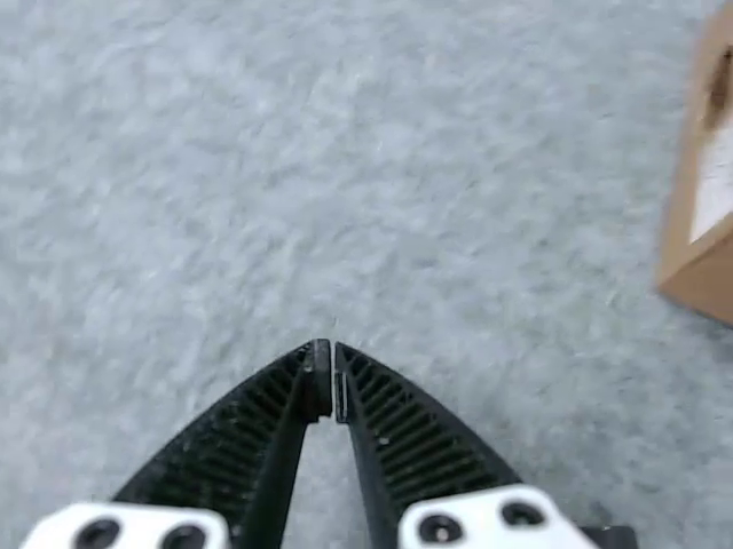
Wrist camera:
### I want to know how far pixel (627,383) is from pixel (324,45).
(a) 96 millimetres
(b) 180 millimetres
(b) 180 millimetres

### how far away is pixel (627,383) from the camera in this shot
(a) 116 millimetres
(b) 167 millimetres
(b) 167 millimetres

### the depth at pixel (324,45)?
(a) 231 millimetres
(b) 119 millimetres
(a) 231 millimetres

